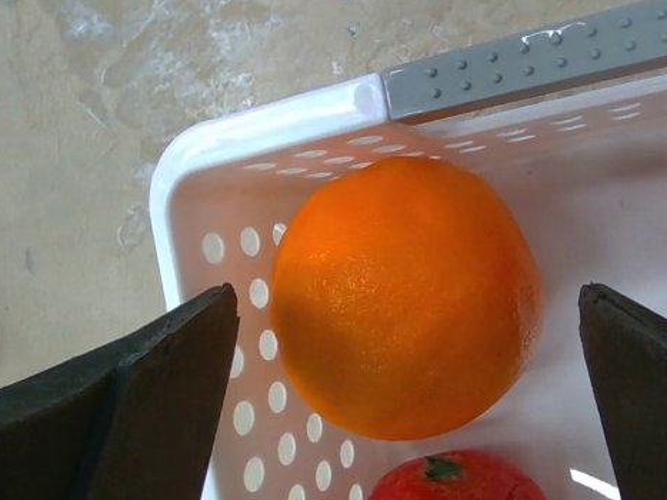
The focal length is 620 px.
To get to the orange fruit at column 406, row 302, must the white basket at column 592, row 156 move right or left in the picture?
left

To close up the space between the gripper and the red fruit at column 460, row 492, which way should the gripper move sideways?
right

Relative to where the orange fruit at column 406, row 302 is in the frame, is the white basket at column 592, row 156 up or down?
up

